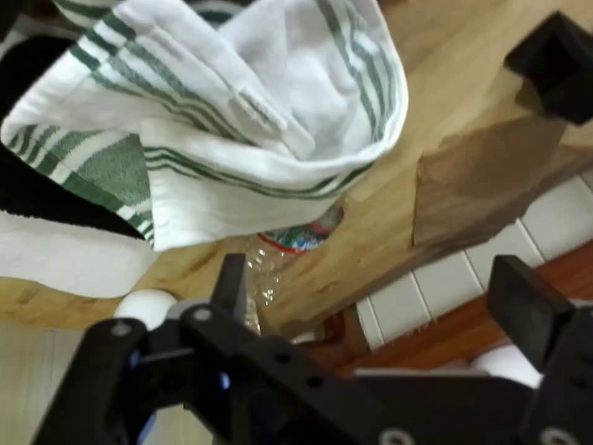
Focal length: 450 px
the towel at column 246, row 142 → the plastic bottle at column 265, row 272 length - 0.246 m
line length the surface at column 357, row 61 to the surface at column 400, row 148 - 0.156 m
the plastic bottle at column 265, row 272 camera distance - 0.489 m
